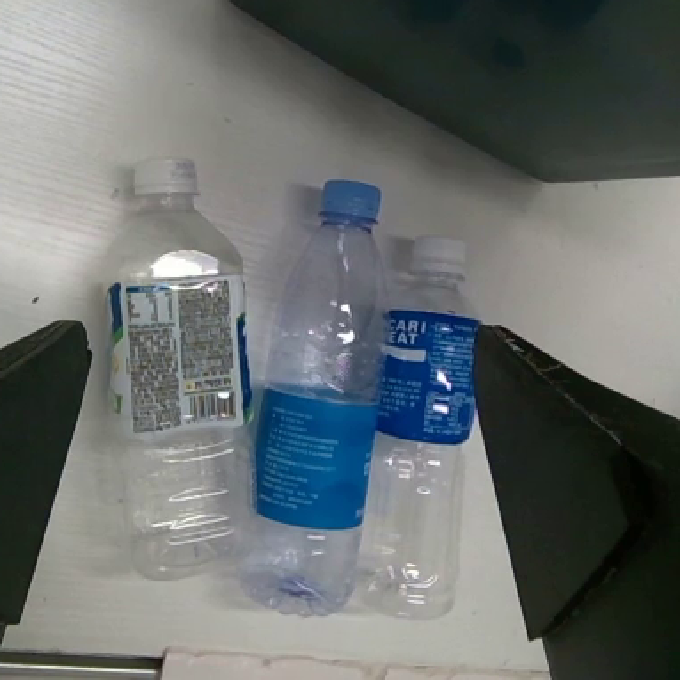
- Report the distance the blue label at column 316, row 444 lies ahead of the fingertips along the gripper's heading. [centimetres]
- About 6.8 cm along the axis.
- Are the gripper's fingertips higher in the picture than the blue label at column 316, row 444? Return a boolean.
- True.
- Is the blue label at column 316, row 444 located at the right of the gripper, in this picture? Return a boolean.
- True
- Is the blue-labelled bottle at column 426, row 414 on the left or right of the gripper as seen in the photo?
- Right.
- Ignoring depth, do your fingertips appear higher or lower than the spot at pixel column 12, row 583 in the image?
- In the image, the fingertips appear higher than the spot at pixel column 12, row 583.
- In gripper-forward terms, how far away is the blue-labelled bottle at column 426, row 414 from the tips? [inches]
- Approx. 3.7 in.
